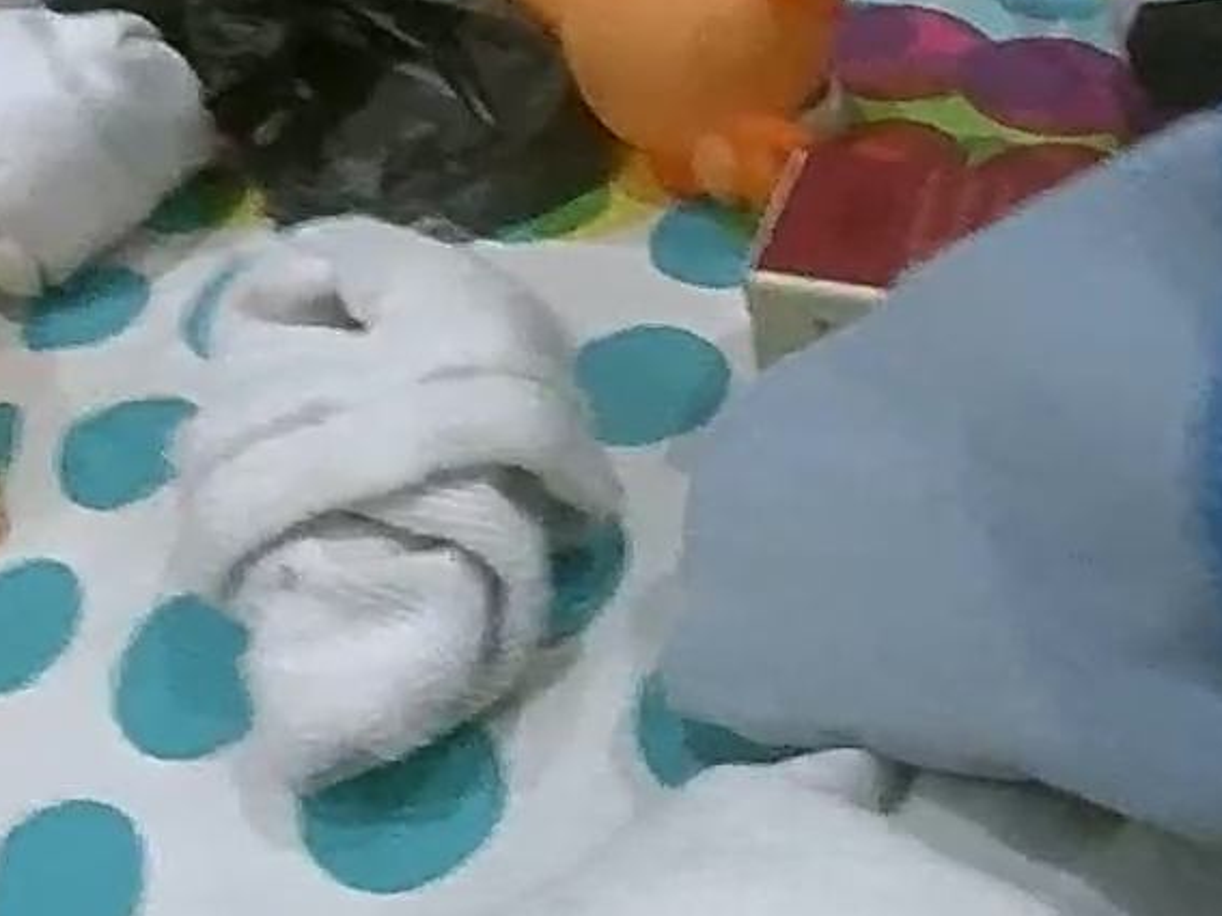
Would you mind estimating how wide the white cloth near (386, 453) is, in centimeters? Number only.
4.8
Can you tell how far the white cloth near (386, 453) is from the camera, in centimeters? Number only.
14.0
